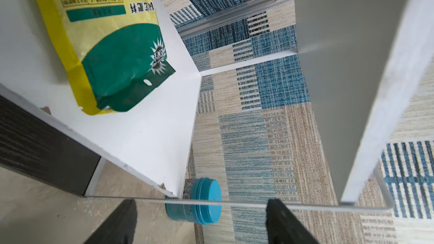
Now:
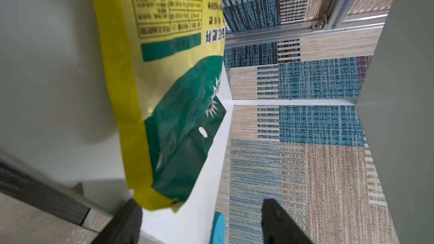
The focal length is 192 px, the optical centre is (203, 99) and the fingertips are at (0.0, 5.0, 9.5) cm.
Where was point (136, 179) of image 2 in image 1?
[83, 101]
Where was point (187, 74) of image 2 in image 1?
[115, 34]
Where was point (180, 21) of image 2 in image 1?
out of view
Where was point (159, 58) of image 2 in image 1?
[82, 20]
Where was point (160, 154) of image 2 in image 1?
[97, 85]
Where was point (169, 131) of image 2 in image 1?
[104, 70]
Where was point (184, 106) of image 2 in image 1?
[117, 56]
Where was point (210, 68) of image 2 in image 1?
[143, 32]
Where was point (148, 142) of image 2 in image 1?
[87, 75]
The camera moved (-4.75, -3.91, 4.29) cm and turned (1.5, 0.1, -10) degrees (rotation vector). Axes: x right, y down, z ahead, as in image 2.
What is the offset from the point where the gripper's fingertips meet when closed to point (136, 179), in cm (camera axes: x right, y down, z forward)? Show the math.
Match in image 1: (83, 101)
Lens distortion: small
With the camera's turn undone = (83, 101) rotated by (-1.5, -0.1, 10) degrees = (84, 85)
Parallax in y = 85 - 179 = -94 px
Pixels from centre = 85 - 99 = -14 px
Depth = (focal length × move down - pixels from centre × move ahead) / parallax = (192 × (-3.91) - (-14) × 4.29) / (-94) = (-750.72 - (-60.06)) / (-94) = -690.66 / (-94) = 7.3 cm
Right of the camera ≈ -2.6 cm
Down from the camera ≈ 2.9 cm
Offset = (right, down, depth) - fingertips = (-2.6, 2.9, 7.3) - (0.0, 5.0, 9.5) = (-2.6, -2.1, -2.2) cm
Between the fingers? no
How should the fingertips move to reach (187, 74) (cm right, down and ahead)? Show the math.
Match in image 1: (115, 34)
Lens distortion: small
With the camera's turn undone = (115, 34) rotated by (-1.5, -0.1, 10) degrees = (128, 25)
Parallax in x = 128 - 187 = -59 px
Pixels from centre = 128 - 203 = -75 px
Depth = (focal length × move right - pixels from centre × move ahead) / parallax = (192 × (-4.75) - (-75) × 4.29) / (-59) = (-912 - (-321.75)) / (-59) = -590.25 / (-59) = 10.0 cm
Right of the camera = (x - centre x) × depth / focal length = (187 - 203) × 10.0 / 192 = -0.8 cm
Down from the camera = (y - centre y) × depth / focal length = (74 - 99) × 10.0 / 192 = -1.3 cm
Offset = (right, down, depth) - fingertips = (-0.8, -1.3, 10.0) - (0.0, 5.0, 9.5) = (-0.8, -6.3, 0.5) cm
Between the fingers? no
